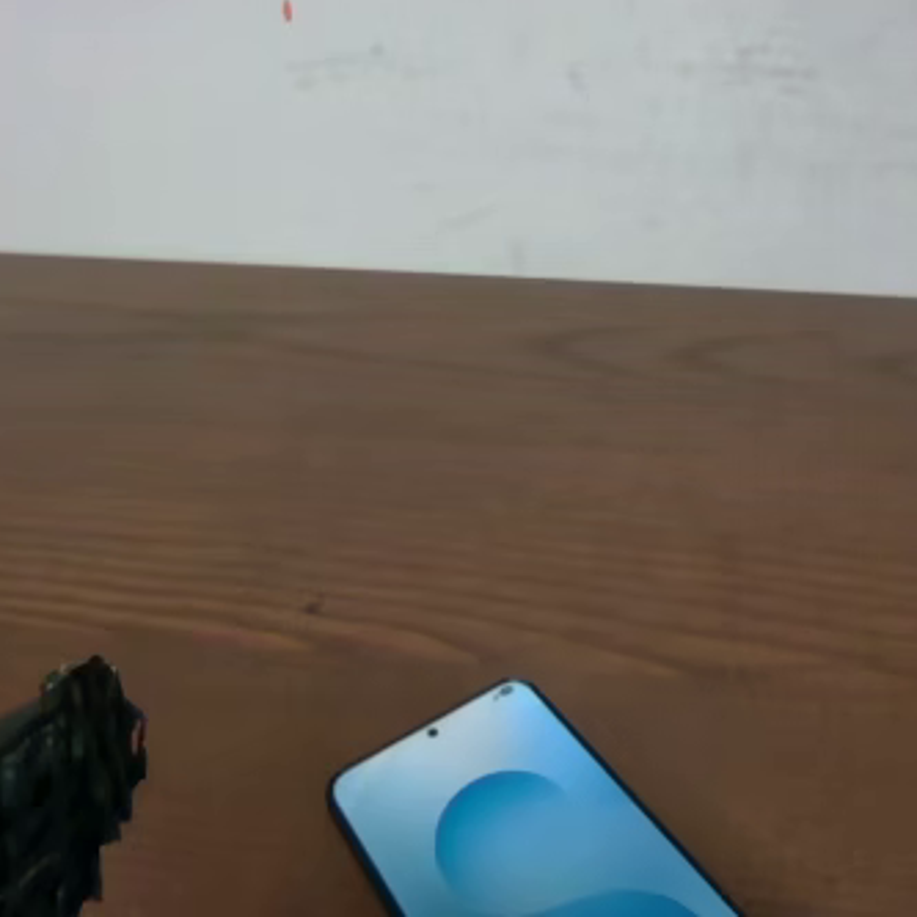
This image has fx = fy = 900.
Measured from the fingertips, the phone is 0.180 meters away.
